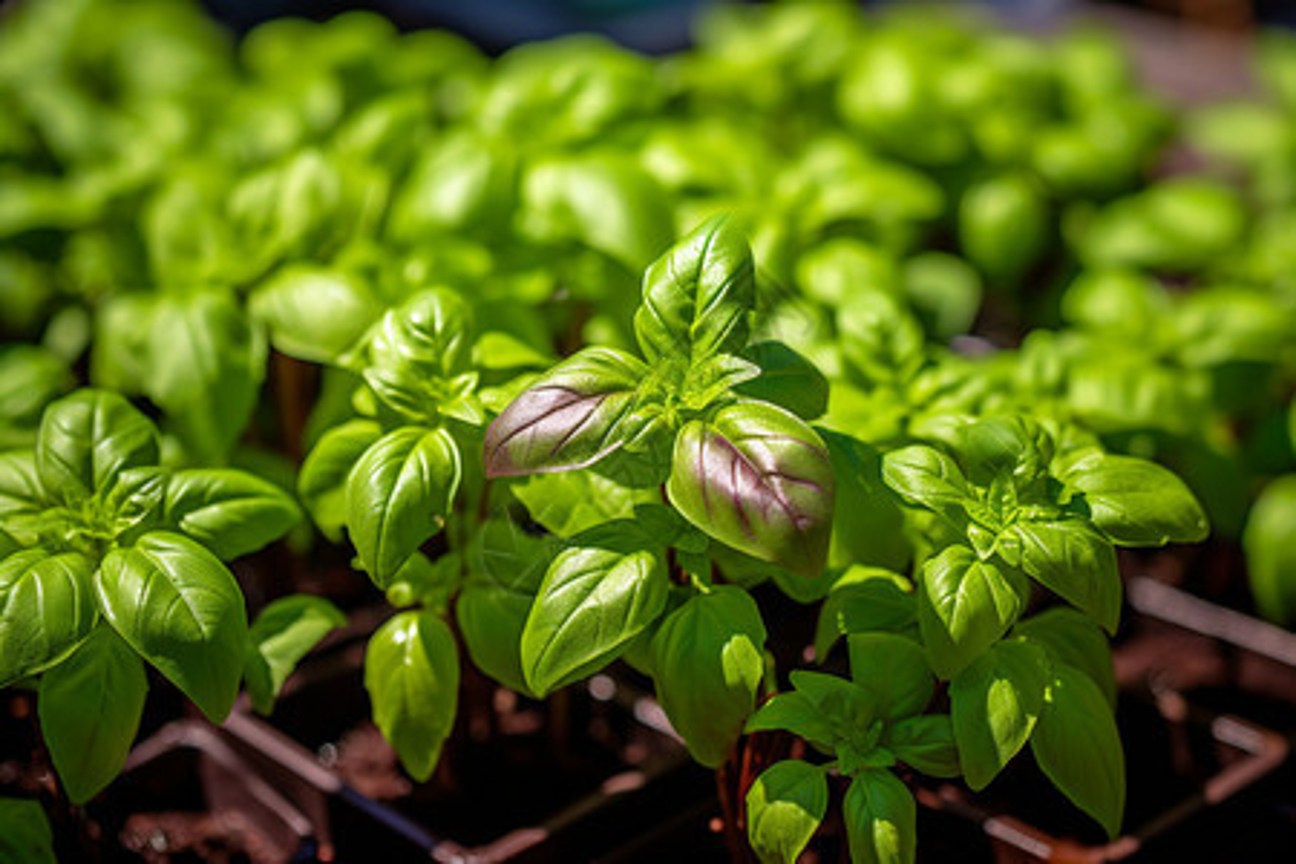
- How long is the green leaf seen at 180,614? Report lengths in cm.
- 4.5 centimetres
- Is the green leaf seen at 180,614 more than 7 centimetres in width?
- no
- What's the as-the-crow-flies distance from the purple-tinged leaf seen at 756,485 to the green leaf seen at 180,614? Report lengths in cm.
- 14.8 centimetres
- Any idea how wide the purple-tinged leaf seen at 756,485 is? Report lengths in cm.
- 3.5 centimetres
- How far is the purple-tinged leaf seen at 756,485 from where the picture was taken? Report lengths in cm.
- 52.4 centimetres
